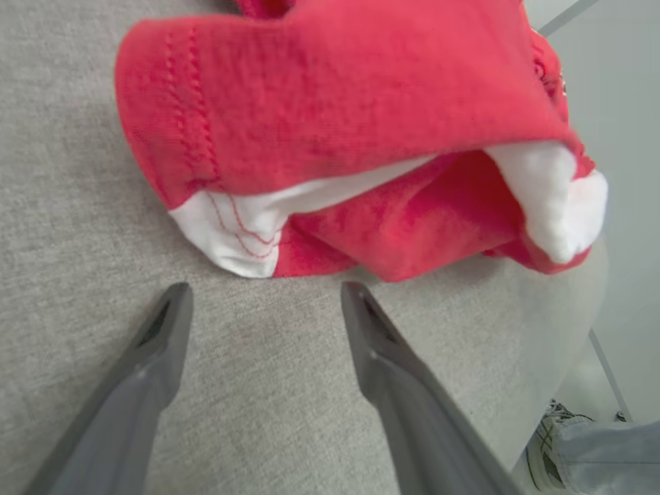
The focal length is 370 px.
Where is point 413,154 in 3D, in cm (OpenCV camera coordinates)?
(1.7, -1.9, 8.2)

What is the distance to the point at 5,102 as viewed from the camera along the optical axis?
88 millimetres

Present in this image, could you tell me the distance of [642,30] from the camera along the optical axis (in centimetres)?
96.8

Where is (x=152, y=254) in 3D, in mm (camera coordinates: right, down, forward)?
(-52, 2, 103)

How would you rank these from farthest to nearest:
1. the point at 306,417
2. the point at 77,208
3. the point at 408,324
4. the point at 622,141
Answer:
the point at 622,141 > the point at 408,324 > the point at 306,417 > the point at 77,208

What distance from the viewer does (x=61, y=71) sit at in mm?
102

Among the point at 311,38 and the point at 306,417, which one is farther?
the point at 306,417

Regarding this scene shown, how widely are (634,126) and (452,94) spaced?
1183 mm

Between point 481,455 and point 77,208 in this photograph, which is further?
point 77,208

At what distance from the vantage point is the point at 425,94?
0.078 metres

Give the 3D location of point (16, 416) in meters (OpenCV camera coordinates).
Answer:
(-0.069, 0.037, 0.070)

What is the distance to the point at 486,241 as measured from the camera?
0.144 metres

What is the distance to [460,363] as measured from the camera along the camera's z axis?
20.3cm

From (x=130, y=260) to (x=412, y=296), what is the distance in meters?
0.135

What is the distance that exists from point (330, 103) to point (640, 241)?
1194mm

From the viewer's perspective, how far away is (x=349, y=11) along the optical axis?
0.073m

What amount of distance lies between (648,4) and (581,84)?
0.201 m

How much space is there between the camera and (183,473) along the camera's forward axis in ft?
0.302

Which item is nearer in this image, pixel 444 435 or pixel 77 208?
pixel 444 435

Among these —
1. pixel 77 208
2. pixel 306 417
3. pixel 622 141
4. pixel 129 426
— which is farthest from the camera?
pixel 622 141

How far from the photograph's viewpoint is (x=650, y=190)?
981mm

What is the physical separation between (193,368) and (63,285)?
4.1cm

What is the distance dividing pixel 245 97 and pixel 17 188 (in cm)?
6.4
